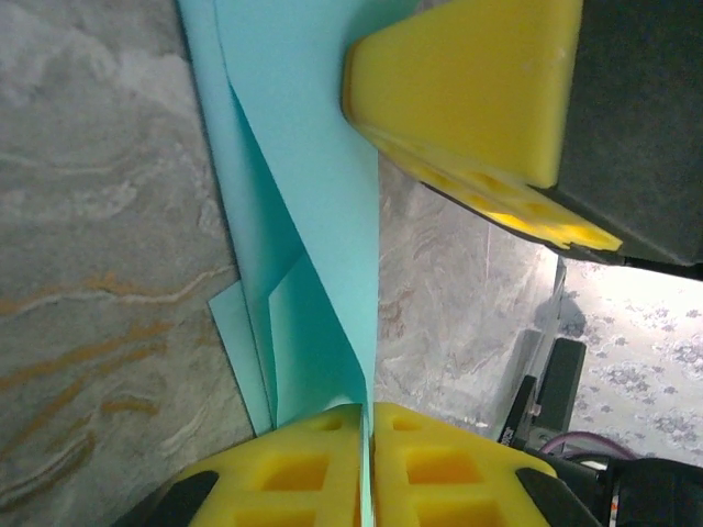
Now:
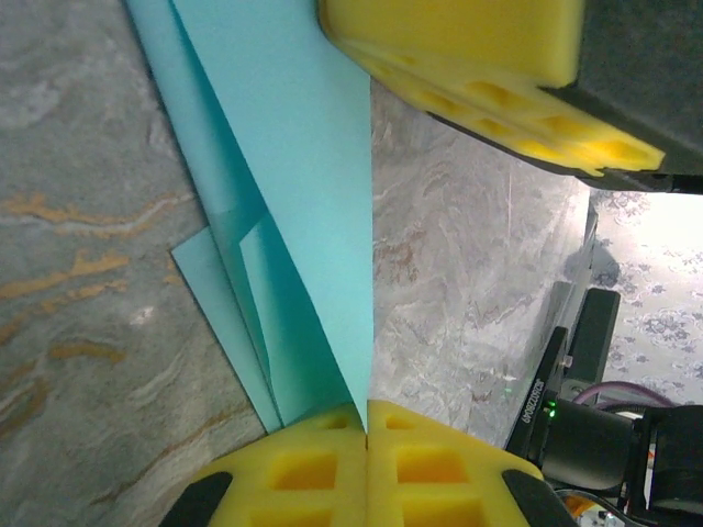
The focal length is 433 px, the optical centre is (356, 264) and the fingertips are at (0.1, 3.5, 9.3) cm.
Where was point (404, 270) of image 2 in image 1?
[393, 327]
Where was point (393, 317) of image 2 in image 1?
[381, 370]
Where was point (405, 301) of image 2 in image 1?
[393, 355]
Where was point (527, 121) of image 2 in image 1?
[512, 203]
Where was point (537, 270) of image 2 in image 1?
[510, 319]
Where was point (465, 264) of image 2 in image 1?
[446, 318]
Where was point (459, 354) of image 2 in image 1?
[437, 403]
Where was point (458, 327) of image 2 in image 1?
[437, 378]
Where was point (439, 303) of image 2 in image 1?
[422, 356]
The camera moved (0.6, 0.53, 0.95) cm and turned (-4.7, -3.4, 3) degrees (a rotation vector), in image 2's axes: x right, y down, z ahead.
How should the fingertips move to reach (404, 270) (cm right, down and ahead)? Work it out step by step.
In image 1: (393, 327)
Lens distortion: small
With the camera's turn undone = (393, 327) rotated by (4.7, 3.4, -3) degrees = (421, 289)
Parallax in y = 289 − 270 = 19 px
Pixels from centre = 289 − 264 = 25 px
Depth = (focal length × move down − pixels from centre × move ahead) ÷ parallax = (433 × 0.53 − 25 × 0.95) ÷ 19 = (229.49 − 23.75) ÷ 19 = 205.74 ÷ 19 = 10.8 cm
Right of the camera = (x − centre x) × depth ÷ focal length = (404 − 356) × 10.8 ÷ 433 = 1.2 cm
Down from the camera = (y − centre y) × depth ÷ focal length = (270 − 264) × 10.8 ÷ 433 = 0.1 cm
From the fingertips = (right, down, depth) − fingertips = (1.2, 0.1, 10.8) − (0.1, 3.5, 9.3) = (1.1, -3.4, 1.5) cm
Would closing now pinch that exact spot? no
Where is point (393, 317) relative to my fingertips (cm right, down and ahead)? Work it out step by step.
In image 1: (381, 370)
Lens distortion: small
With the camera's turn undone = (381, 370) rotated by (4.7, 3.4, -3) degrees = (411, 331)
Parallax in x = 411 − 393 = 18 px
Pixels from centre = 411 − 356 = 55 px
Depth = (focal length × move right − pixels from centre × move ahead) ÷ parallax = (433 × 0.6 − 55 × 0.95) ÷ 18 = (259.8 − 52.25) ÷ 18 = 207.55 ÷ 18 = 11.5 cm
Right of the camera = (x − centre x) × depth ÷ focal length = (393 − 356) × 11.5 ÷ 433 = 1.0 cm
Down from the camera = (y − centre y) × depth ÷ focal length = (317 − 264) × 11.5 ÷ 433 = 1.4 cm
From the fingertips = (right, down, depth) − fingertips = (1.0, 1.4, 11.5) − (0.1, 3.5, 9.3) = (0.9, -2.1, 2.2) cm
Would closing now pinch that exact spot? no
